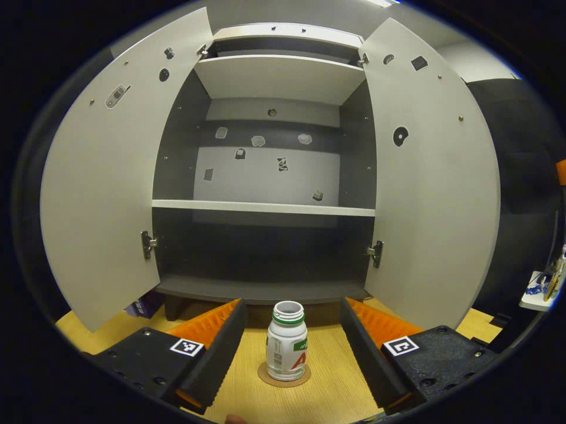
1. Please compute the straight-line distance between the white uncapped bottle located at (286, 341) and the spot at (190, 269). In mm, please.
324 mm
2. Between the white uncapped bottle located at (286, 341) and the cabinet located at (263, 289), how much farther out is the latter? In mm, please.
175 mm
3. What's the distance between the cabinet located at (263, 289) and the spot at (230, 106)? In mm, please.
651 mm
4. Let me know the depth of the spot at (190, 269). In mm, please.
399 mm
